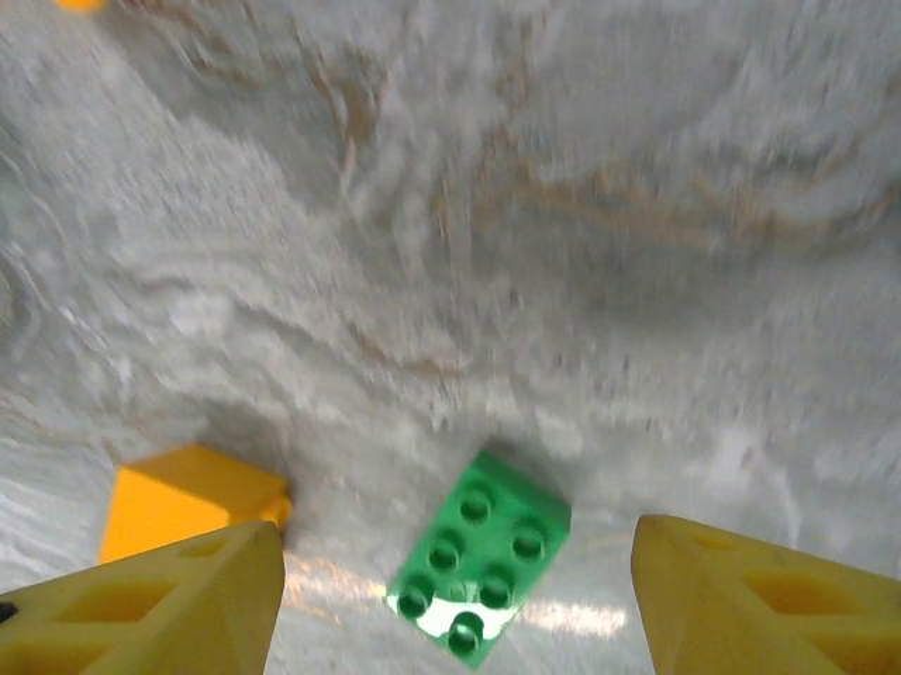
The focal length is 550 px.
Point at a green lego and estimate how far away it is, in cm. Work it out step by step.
Pixel: (499, 530)
Edge pixels: (429, 635), (530, 483)
Size in the image = √((530 − 429)² + (635 − 483)²) = 182 px
Real size ≈ 4.9 cm
Depth = focal length × real size / size in the image = 550 × 4.9 / 182 = 14.8 cm
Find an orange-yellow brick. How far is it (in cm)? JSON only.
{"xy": [192, 491], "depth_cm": 15.5}
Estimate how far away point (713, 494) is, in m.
0.150
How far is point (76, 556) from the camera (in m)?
0.201
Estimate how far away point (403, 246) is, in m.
0.168
